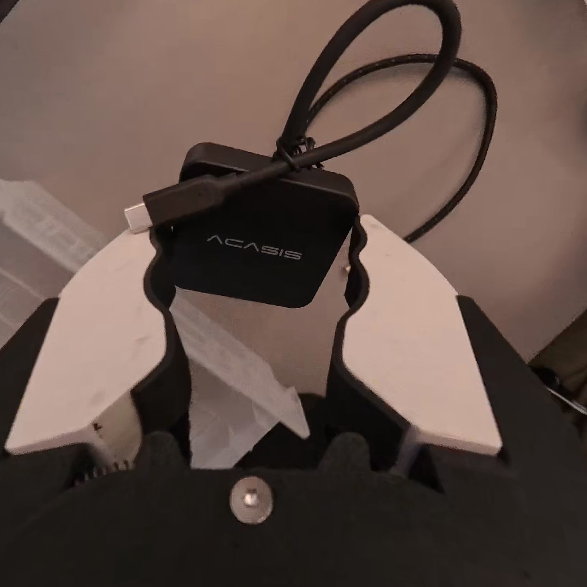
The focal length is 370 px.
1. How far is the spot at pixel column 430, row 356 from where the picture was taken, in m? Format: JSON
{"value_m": 0.080}
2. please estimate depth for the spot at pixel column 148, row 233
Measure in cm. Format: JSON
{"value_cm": 10.7}
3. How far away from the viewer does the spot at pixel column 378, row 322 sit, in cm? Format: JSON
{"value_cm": 8.5}
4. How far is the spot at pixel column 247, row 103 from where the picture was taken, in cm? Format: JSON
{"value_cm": 27.7}
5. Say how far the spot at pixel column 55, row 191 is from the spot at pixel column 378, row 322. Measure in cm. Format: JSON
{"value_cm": 28.9}
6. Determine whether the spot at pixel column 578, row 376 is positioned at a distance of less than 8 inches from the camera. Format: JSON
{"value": false}
